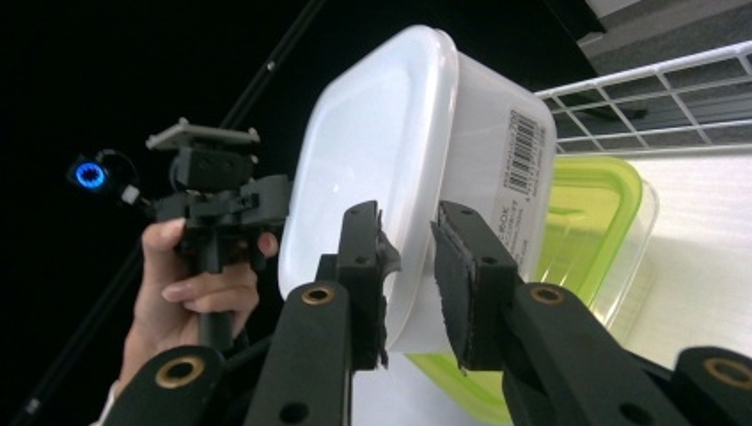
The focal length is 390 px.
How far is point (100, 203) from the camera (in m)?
1.00
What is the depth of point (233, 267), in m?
0.27
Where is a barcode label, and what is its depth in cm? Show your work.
Position in the image: (525, 134)
Edge pixels: (519, 192), (527, 117)
Span in the image = sqrt((527 - 519)^2 + (192 - 117)^2) = 75 px
Real span ≈ 2.5 cm
Distance from the camera = focal length * real span / span in the image = 390 * 2.5 / 75 = 13.0 cm
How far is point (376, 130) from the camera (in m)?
0.13
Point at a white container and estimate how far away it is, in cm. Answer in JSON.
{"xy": [430, 132], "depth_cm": 10.1}
